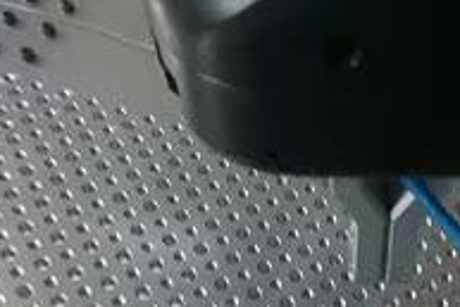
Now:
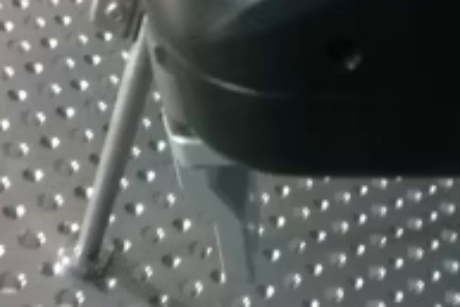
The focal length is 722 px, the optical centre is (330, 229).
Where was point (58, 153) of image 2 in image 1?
out of view
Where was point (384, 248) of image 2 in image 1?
out of view
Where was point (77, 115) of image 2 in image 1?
out of view
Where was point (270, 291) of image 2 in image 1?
out of view
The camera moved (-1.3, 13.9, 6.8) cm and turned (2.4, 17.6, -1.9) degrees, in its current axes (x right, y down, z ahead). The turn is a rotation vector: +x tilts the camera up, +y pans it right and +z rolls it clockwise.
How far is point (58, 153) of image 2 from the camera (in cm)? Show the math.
Match in image 1: out of view, so can't triangulate
Depth ~ 29.7 cm
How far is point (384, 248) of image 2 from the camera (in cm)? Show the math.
Match in image 1: out of view, so can't triangulate
Depth ~ 34.1 cm
